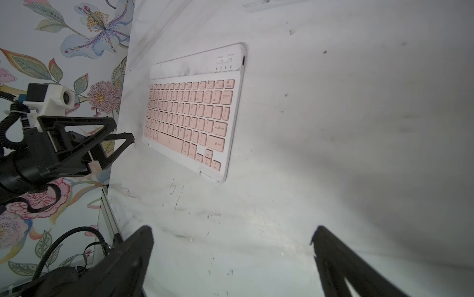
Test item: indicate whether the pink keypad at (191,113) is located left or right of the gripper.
Left.
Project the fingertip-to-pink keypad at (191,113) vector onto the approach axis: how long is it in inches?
6.7 inches.
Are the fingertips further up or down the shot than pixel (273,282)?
Up.
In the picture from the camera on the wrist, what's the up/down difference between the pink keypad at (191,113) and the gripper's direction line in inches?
0.6 inches up.
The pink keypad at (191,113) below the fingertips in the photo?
No.
